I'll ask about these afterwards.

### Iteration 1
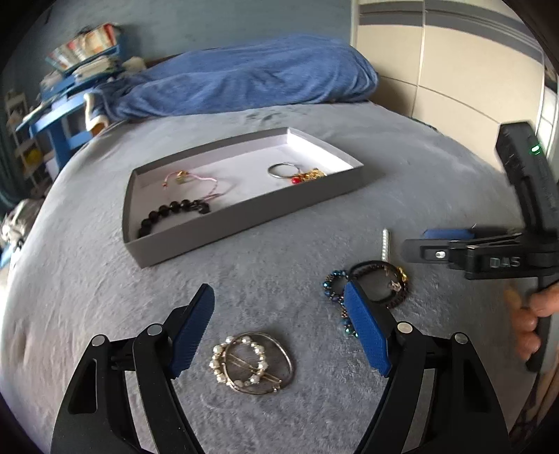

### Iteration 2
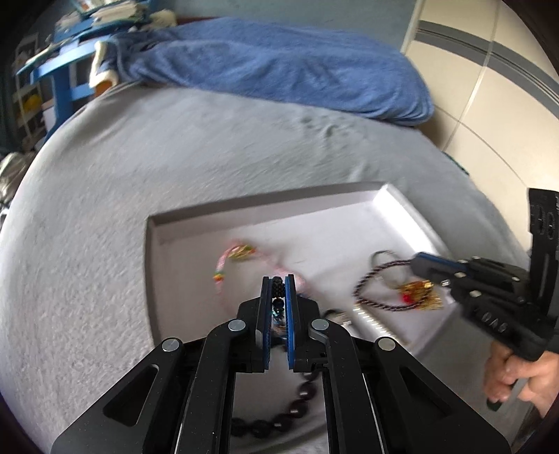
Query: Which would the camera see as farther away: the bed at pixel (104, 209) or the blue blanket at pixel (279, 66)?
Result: The blue blanket
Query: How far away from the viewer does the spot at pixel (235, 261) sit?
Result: ~183 mm
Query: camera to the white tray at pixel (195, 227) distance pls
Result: ~183 mm
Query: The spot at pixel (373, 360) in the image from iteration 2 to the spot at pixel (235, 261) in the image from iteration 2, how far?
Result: ~144 mm
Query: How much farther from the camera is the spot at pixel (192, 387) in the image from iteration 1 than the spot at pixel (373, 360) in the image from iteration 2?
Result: 48 mm
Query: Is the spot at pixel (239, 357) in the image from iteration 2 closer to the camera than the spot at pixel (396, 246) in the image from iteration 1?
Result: Yes
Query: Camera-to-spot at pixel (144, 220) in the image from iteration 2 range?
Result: ~191 mm
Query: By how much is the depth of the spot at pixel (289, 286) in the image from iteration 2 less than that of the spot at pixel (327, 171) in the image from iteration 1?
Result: 209 mm
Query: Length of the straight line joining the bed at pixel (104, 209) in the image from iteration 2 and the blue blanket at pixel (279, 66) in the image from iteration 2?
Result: ~680 mm
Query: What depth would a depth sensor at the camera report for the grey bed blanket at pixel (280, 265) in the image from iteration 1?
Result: ~187 mm
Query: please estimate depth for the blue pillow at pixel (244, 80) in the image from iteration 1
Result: ~731 mm
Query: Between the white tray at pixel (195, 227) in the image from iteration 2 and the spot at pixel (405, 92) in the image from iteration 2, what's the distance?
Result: ~901 mm
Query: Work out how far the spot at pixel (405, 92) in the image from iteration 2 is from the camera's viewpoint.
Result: ~614 mm
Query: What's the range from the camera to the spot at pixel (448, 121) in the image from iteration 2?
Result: ~991 mm
